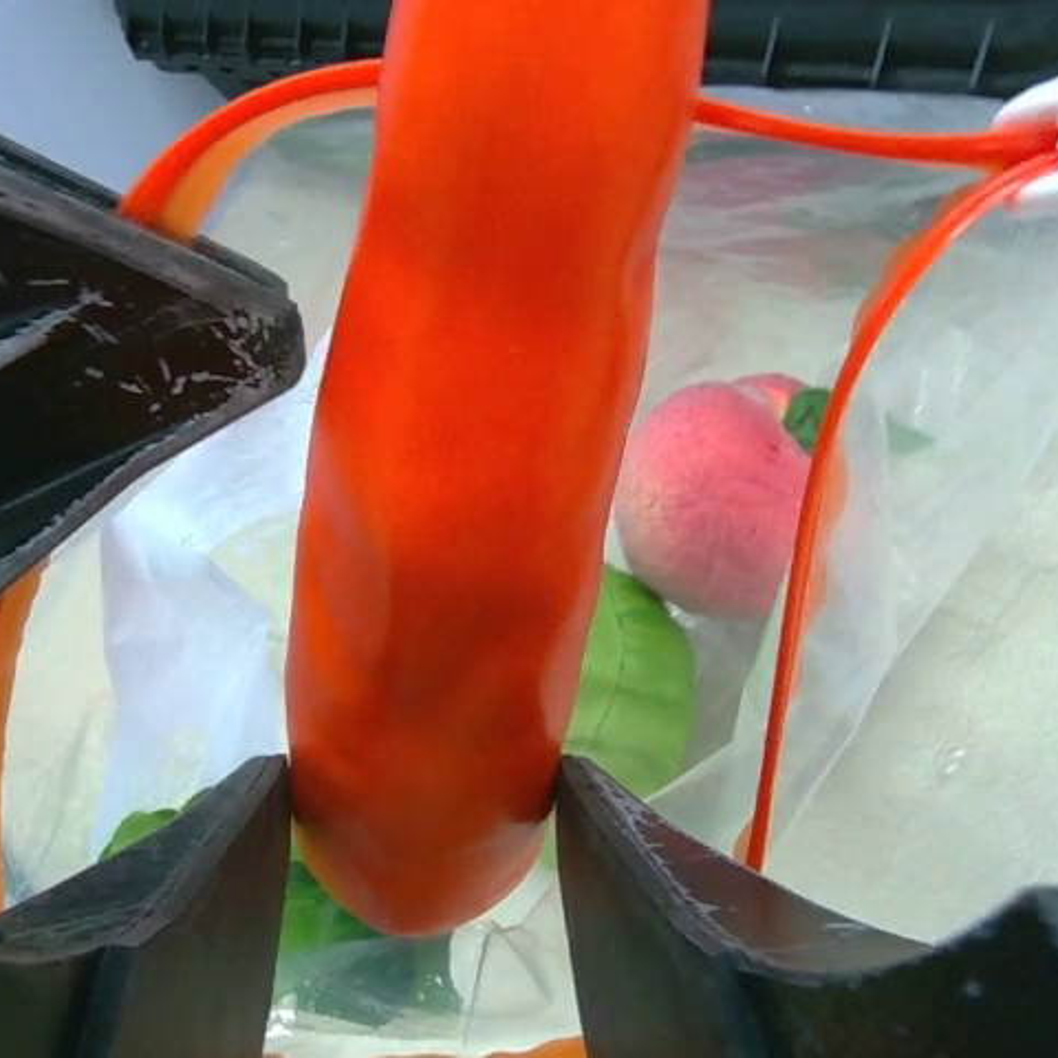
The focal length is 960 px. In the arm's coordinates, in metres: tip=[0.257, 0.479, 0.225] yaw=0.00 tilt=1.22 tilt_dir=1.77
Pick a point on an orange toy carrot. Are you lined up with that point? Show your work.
Orange toy carrot: at (488, 340)
Going straight down, the gripper lands at: (422, 776)
Offset right in the image ≈ 0.040 m
Offset up in the image ≈ 0.027 m
Image right, in the arm's axes = (cos(yaw), sin(yaw)) = (cos(0.00), sin(0.00)) = (1.000, 0.000)
Image up, in the arm's axes = (-sin(yaw), cos(yaw)) = (0.000, 1.000)
Move = offset right × image right + offset up × image up = 0.040 × (1.000, 0.000) + 0.027 × (0.000, 1.000) = (0.040, 0.027) m
Target = tip + move = (0.257, 0.479) + (0.040, 0.027) = (0.297, 0.506) m
Length of the move = √(0.040² + 0.027²) = 0.048 m
Lined up (within 0.02 m)? 0.048 ≥ 0.02, so no
